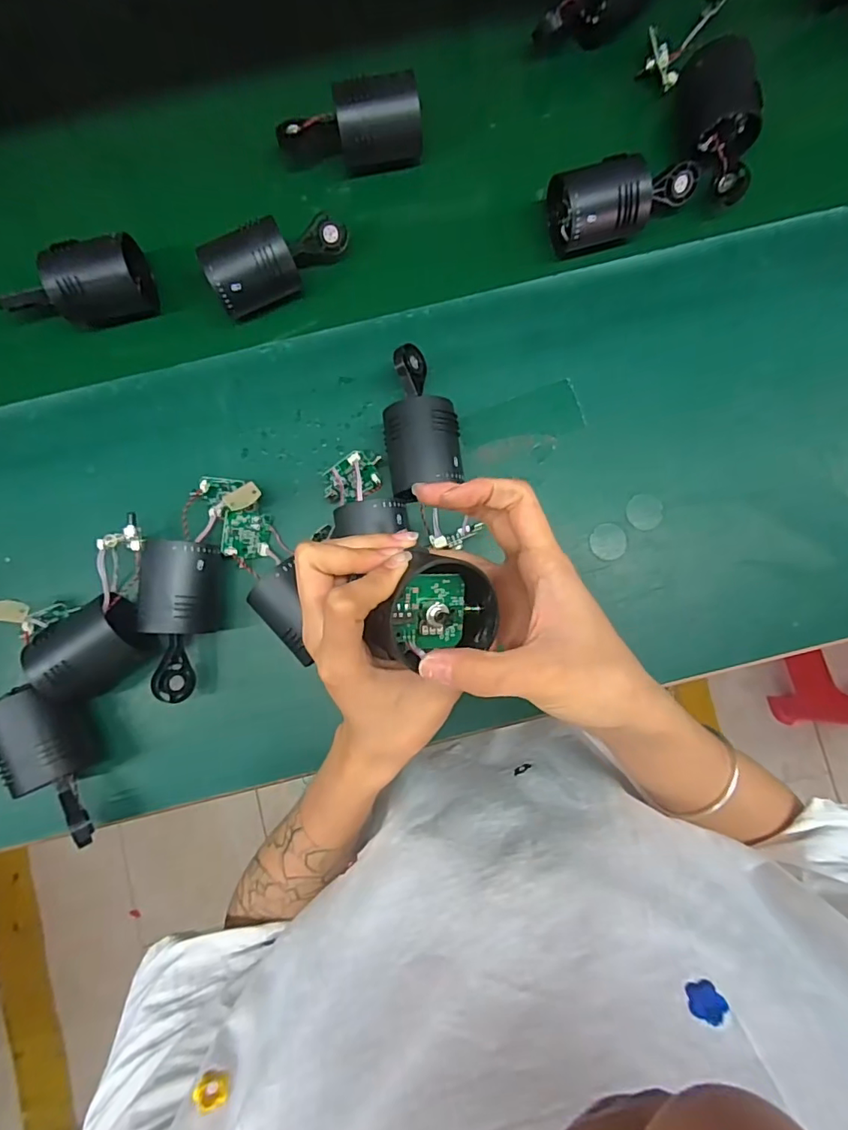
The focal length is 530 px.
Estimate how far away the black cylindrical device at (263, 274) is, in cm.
42.0
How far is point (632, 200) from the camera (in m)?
0.401
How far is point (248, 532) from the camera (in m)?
0.403
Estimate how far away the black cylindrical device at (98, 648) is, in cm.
37.8
